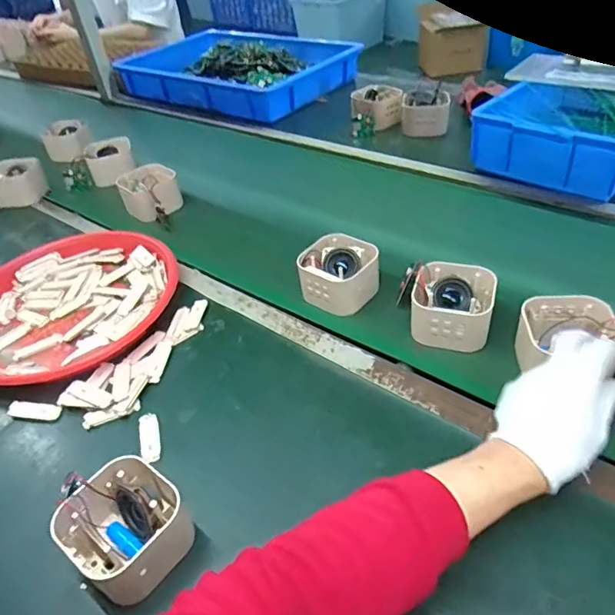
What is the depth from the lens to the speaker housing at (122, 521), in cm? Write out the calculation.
Edge pixels: (68, 476), (171, 571)
Physical span across the line of sight ≈ 11.8 cm
Apparent span = √((171 − 68)² + (571 − 476)²) = 140 px
Focal length ≈ 520 px
Depth = focal length × physical span ÷ apparent span = 520 × 11.8 ÷ 140 = 43.8 cm
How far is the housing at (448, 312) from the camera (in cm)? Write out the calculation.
Edge pixels: (454, 263), (455, 352)
Physical span across the line of sight ≈ 10.2 cm
Apparent span = √((455 − 454)² + (352 − 263)²) = 89 px
Depth = focal length × physical span ÷ apparent span = 520 × 10.2 ÷ 89 = 59.6 cm
